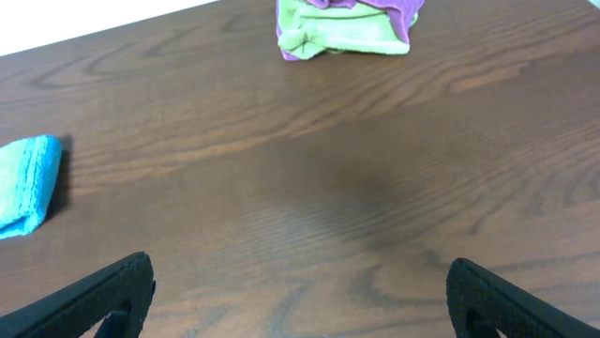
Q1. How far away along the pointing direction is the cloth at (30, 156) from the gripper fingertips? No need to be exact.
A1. around 11 inches

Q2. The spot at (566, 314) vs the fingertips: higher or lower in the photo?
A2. lower

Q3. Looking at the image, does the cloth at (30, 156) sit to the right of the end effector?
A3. no

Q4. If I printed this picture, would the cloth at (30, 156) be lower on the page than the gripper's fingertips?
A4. no

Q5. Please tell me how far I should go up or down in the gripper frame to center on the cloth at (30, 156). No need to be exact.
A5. down by 3 inches

